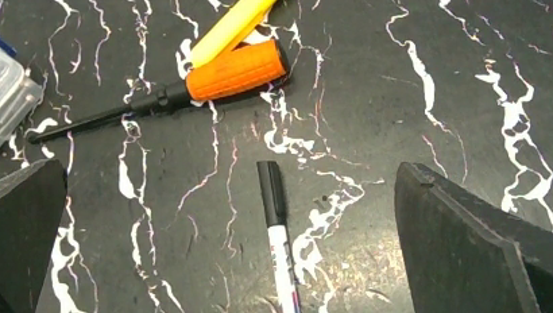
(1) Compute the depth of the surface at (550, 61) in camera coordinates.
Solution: 0.348 metres
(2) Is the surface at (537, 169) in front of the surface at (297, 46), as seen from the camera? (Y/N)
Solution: Y
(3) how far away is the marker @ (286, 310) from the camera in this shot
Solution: 0.327 metres
